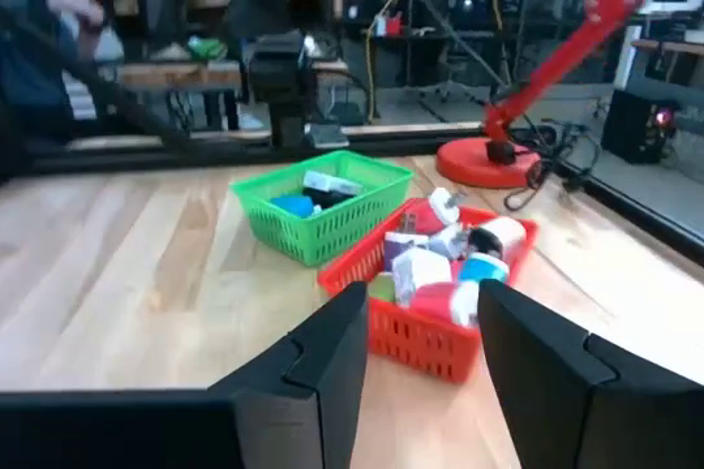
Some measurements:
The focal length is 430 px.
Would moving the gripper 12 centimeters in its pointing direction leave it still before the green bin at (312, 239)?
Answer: yes
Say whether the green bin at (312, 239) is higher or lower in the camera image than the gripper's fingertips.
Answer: higher
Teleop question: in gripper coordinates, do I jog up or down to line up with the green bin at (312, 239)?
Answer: down
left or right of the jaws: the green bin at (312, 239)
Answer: left
